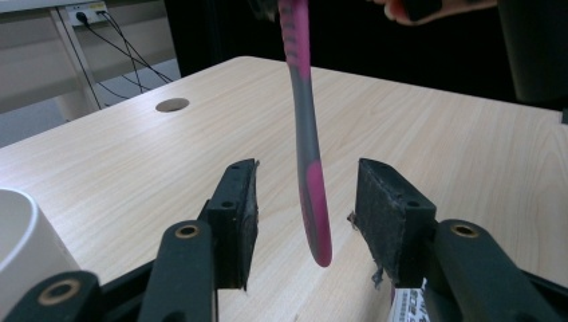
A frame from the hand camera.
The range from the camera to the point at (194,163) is 12.2 inches.
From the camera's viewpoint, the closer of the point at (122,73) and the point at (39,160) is the point at (39,160).
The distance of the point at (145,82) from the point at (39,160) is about 65.3 inches.
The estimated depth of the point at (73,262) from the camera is 5.5 inches.
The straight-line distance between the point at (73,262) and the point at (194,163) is 7.0 inches.
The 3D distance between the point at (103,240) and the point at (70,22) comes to 56.5 inches.
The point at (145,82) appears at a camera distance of 70.8 inches.
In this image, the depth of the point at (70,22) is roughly 48.7 inches.
